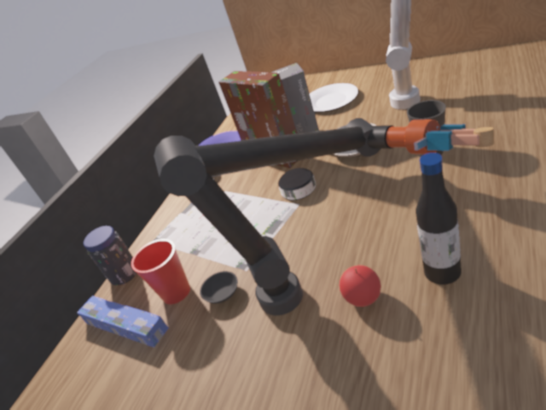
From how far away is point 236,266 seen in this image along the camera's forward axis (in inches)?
36.87

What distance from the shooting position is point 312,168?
3.718 feet

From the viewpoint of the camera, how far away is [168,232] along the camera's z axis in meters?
1.100

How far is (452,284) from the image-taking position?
2.457 feet

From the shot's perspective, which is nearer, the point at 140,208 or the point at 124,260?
the point at 124,260

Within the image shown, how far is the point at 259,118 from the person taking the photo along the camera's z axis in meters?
1.113

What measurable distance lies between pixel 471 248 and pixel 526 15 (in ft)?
2.791

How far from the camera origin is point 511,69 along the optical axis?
4.017ft

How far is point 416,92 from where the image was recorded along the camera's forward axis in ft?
3.963

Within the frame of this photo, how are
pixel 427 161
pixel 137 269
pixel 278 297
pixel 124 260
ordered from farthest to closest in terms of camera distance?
pixel 124 260
pixel 137 269
pixel 278 297
pixel 427 161

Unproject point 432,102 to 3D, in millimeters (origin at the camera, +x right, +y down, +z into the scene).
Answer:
(349, -225, 1003)

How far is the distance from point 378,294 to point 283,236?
0.919ft

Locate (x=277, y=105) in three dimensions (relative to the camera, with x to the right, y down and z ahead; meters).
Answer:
(0.011, -0.234, 1.079)

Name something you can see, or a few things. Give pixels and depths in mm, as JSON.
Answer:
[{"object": "cylinder", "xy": [485, 136], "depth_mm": 777}, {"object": "bottle", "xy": [438, 225], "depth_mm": 676}, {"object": "can", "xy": [297, 184], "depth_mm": 1039}, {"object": "box", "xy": [124, 320], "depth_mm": 856}]

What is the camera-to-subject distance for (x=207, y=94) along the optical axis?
68.16 inches

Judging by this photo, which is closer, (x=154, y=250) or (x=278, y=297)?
(x=278, y=297)

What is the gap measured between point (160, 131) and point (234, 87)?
464mm

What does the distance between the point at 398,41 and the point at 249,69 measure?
2.211 feet
